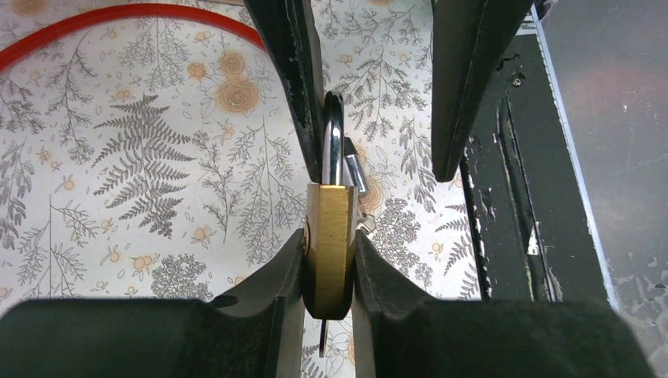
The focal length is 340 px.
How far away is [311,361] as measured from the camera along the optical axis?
0.995 feet

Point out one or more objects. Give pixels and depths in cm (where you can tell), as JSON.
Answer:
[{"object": "padlock", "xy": [329, 245], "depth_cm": 10.0}, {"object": "thin dark blade", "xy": [323, 341]}]

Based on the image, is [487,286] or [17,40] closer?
[487,286]

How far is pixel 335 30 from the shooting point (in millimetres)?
398

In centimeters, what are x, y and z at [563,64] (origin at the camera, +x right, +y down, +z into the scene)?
(27.5, -15.5, 40.4)

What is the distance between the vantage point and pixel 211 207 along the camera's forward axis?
13.14 inches

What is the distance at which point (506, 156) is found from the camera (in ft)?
1.210

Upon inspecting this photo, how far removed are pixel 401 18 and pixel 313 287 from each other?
1.310ft

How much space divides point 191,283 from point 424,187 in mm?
248

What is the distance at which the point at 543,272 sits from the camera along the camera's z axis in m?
0.337

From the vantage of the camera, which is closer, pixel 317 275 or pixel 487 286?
pixel 317 275

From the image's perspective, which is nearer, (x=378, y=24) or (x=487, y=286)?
(x=487, y=286)

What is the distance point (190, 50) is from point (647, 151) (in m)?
0.529

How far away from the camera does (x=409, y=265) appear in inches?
13.06

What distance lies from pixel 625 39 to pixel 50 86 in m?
0.673

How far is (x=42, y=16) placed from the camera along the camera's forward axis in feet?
1.239

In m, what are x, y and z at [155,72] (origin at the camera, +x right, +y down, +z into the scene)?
(-0.197, -0.131, 0.368)

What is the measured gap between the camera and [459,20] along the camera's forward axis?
90 mm
